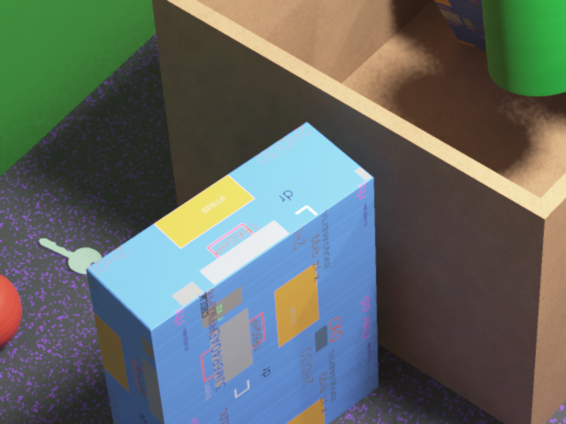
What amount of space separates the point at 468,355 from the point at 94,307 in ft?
0.849

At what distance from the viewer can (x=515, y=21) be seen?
144.0cm

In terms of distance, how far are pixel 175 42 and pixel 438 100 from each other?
273mm

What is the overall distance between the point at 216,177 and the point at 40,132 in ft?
1.560

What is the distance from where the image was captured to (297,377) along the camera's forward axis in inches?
54.91

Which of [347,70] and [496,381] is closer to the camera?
[496,381]

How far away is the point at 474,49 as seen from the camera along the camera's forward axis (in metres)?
1.662

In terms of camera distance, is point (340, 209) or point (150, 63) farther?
point (150, 63)

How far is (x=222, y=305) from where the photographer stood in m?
1.286

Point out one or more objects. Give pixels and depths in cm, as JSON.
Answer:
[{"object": "key", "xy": [74, 258], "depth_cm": 155.3}]

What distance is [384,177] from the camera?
1.363 meters

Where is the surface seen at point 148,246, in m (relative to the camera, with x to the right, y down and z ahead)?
(-0.077, 0.019, 1.289)

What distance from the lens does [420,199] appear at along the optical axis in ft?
4.431

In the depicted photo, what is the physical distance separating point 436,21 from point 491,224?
395 millimetres

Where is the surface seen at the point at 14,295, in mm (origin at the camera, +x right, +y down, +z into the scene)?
(-176, 55, 1487)

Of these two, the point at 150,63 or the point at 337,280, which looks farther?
the point at 150,63

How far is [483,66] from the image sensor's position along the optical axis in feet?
5.417

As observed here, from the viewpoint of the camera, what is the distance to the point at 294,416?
1.422 m
